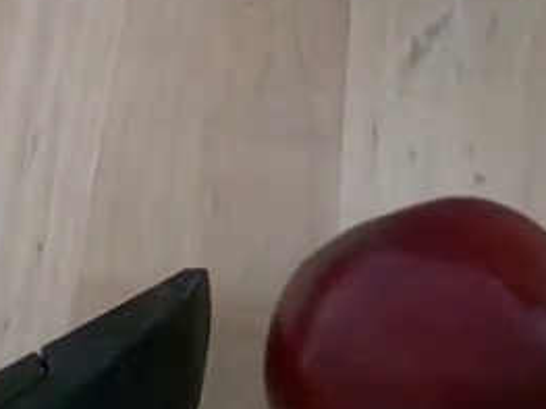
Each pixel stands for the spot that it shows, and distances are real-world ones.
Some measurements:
distance from pixel (13, 329) to pixel (3, 92) is roughly 5 cm
The picture puts pixel (42, 216) at a depth of 13 cm.
Measured in 3D, the distance from pixel (362, 30) to pixel (42, 216) is 7 cm.
Measured from the camera, pixel (517, 9) is 13 cm away.
